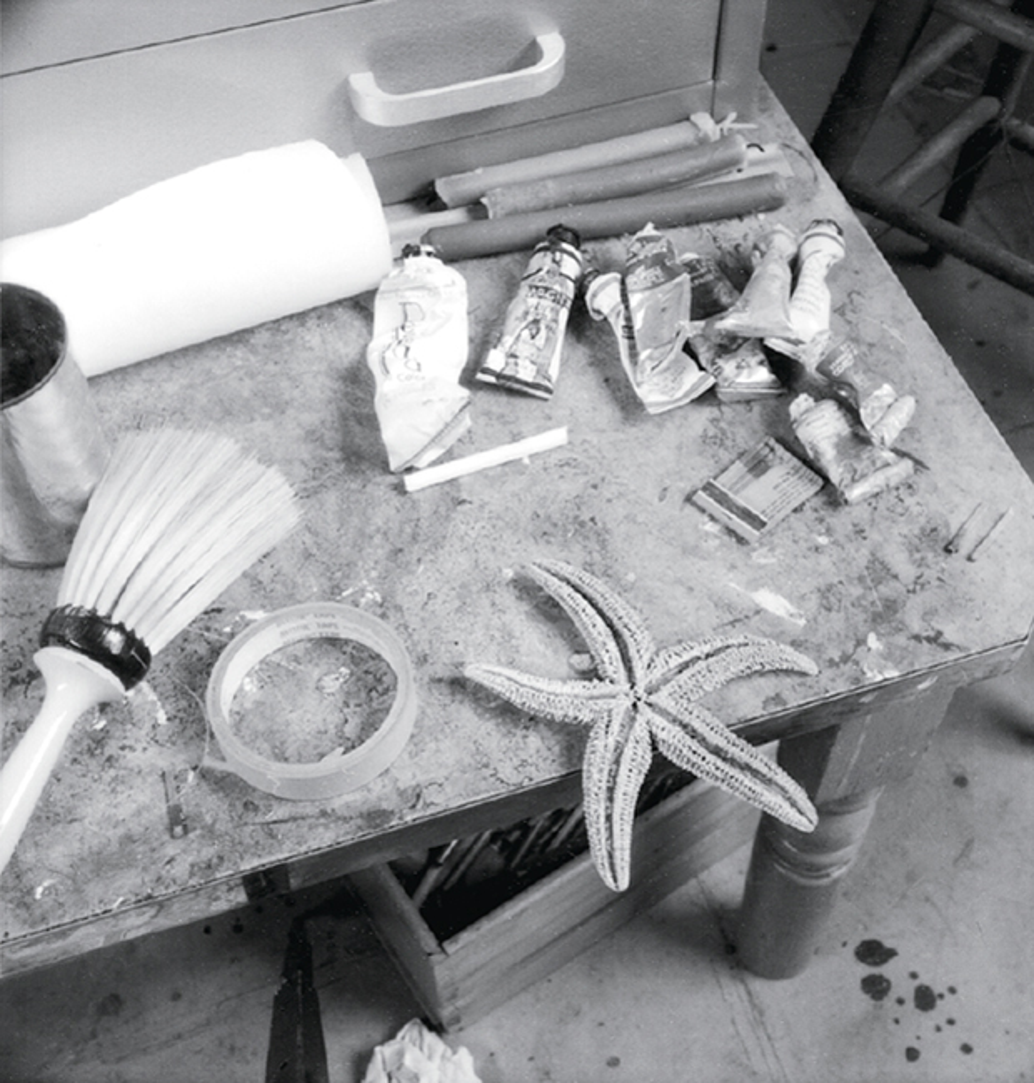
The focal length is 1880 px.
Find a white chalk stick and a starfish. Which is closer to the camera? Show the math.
White chalk stick: at (484, 459), depth: about 102.1 cm
Starfish: at (647, 711), depth: about 91.9 cm
Compare the depths: 91.9 < 102.1
Closer: starfish
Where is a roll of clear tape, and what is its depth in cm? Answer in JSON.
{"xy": [337, 761], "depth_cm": 89.3}
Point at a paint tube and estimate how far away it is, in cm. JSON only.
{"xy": [419, 359], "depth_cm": 102.8}
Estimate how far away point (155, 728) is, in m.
0.933
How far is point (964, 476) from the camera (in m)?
1.007
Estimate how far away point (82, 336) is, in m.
1.030
